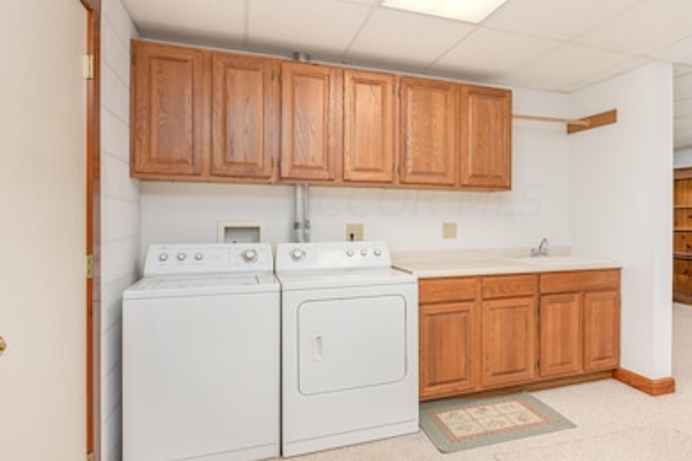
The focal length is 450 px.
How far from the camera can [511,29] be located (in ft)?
8.09

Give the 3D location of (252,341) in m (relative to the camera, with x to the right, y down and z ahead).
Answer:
(-0.43, 0.55, 2.47)

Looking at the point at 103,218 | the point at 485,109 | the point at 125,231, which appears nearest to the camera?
the point at 103,218

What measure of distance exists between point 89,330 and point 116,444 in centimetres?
84

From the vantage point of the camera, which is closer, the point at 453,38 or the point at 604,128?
the point at 453,38

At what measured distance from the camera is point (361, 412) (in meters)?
2.61

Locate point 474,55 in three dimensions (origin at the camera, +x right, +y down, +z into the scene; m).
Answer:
(0.90, -1.21, 2.94)

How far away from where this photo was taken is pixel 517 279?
2.96 m

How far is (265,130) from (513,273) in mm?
1857

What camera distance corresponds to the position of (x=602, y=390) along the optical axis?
3035 mm

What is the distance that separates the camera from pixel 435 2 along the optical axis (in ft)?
7.46

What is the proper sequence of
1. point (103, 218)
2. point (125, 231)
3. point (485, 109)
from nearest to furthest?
point (103, 218), point (125, 231), point (485, 109)

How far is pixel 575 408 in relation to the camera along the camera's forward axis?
279 centimetres

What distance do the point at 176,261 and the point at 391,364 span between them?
1.36m

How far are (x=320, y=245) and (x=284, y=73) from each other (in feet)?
3.64

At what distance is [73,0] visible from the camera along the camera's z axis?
6.05ft

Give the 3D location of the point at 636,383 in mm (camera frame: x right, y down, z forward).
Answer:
(2095, 1105, 3009)

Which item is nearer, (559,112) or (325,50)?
(325,50)

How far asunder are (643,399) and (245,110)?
10.5ft

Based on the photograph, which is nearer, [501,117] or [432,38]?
[432,38]

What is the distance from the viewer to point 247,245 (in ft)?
9.73

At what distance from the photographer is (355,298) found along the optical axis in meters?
2.58

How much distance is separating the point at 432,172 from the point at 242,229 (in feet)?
4.37
